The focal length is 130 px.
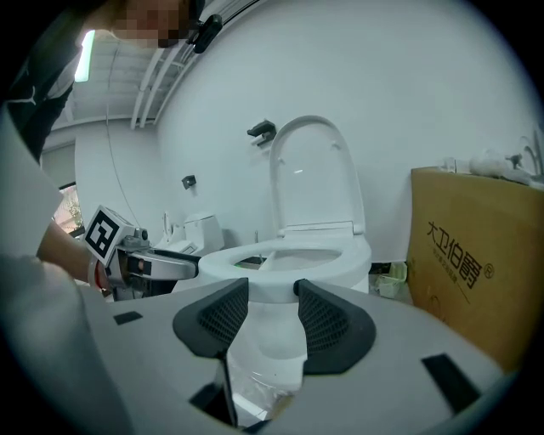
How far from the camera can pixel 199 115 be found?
105.1cm

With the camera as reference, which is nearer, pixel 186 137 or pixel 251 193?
pixel 251 193

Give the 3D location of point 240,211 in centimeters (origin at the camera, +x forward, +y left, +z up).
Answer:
(114.7, 29.3, 4.5)

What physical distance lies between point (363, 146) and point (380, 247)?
0.614m

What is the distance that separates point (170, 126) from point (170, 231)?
1552 mm

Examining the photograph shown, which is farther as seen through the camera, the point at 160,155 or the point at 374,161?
the point at 160,155

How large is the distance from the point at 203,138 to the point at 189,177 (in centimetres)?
50.1

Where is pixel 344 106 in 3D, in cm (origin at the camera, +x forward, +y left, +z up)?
(52.5, -39.8, 61.0)

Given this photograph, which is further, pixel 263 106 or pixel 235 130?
pixel 235 130

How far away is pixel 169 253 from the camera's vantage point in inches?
8.39

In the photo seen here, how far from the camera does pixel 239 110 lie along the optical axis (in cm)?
83.6

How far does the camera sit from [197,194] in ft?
4.653

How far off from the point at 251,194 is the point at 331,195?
26.66 inches

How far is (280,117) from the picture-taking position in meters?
0.721

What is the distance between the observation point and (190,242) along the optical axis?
0.922 m

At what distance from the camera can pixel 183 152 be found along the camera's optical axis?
1.348 m

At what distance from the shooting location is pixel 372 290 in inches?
23.73

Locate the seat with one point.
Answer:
[289, 254]
